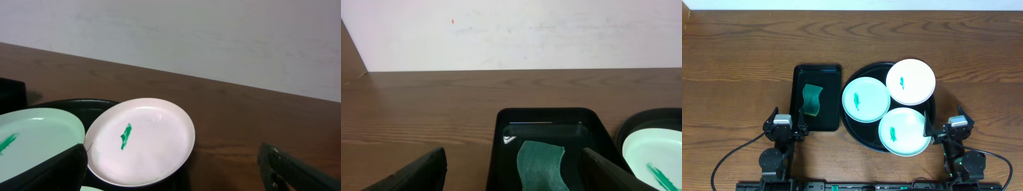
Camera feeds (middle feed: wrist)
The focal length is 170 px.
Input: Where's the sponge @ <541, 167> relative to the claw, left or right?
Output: right
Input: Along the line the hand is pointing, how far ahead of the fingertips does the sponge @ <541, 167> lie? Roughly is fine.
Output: approx. 10cm
